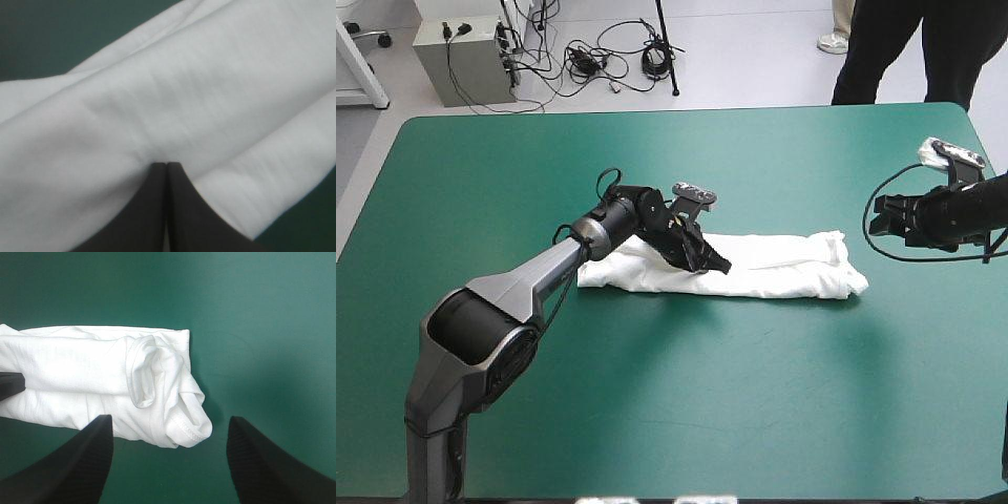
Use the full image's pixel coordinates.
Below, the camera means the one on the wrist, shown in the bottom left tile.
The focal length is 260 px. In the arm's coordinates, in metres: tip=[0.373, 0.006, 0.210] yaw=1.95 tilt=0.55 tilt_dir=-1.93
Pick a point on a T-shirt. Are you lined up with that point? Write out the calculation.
T-shirt: at (158, 382)
Where the gripper would land: (225, 401)
Offset right in the picture ≈ -0.057 m
Offset up in the picture ≈ 0.015 m
Picture right, in the arm's axes = (cos(yaw), sin(yaw)) = (cos(1.95), sin(1.95)) = (-0.370, 0.929)
Picture up, in the arm's axes = (-sin(yaw), cos(yaw)) = (-0.929, -0.370)
Move = offset right * picture right + offset up * picture up = -0.057 * (-0.370, 0.929) + 0.015 * (-0.929, -0.370) = (0.007, -0.059) m
Target = tip + move = (0.373, 0.006) + (0.007, -0.059) = (0.380, -0.053) m
Length of the move = sqrt(0.007^2 + (-0.059)^2) = 0.059 m
Lined up (within 0.02 m)? 0.059 >= 0.02, so no
